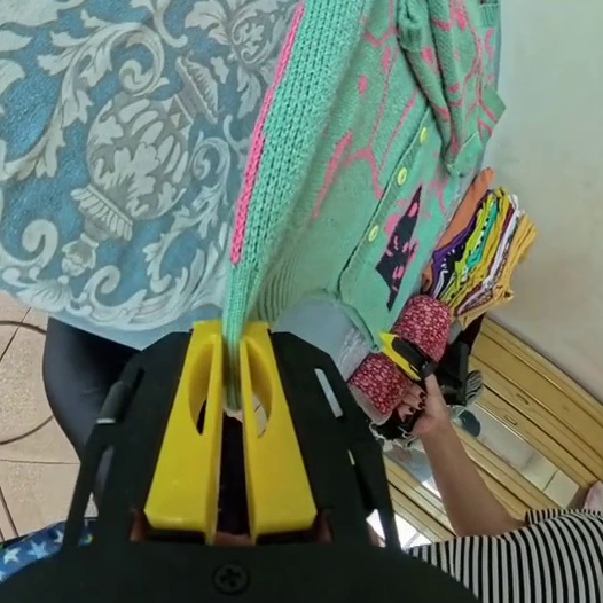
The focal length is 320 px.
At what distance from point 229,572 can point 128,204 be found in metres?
0.232

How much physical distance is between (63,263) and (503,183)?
173.6 cm

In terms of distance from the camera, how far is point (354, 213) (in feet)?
1.668

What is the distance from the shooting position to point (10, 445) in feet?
3.008

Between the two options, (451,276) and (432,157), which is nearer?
(432,157)

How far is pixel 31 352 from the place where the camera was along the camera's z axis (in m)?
0.864

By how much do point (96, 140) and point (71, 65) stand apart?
2.05 inches

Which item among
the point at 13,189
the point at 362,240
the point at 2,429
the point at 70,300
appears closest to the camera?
the point at 13,189

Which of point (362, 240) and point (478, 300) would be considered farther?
point (478, 300)

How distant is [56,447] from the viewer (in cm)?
114.6

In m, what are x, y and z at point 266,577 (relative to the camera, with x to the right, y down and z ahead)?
(-0.004, 0.048, 0.043)

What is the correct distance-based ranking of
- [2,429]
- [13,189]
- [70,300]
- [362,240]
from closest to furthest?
[13,189] < [70,300] < [362,240] < [2,429]

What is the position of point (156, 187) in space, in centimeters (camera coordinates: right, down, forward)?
(-10.7, -9.0, 22.1)

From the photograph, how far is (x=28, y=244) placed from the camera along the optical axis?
15.1cm

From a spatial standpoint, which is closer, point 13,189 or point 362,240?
point 13,189

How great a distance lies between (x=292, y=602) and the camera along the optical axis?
0.040 m

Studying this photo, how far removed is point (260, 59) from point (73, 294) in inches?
9.98

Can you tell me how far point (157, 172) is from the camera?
0.215 metres

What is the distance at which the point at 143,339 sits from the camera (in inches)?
11.08

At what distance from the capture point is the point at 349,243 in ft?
1.804

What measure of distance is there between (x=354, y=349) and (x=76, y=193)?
0.898m

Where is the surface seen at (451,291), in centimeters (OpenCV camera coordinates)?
(66.4, -5.3, 137.2)

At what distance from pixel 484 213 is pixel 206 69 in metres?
1.403
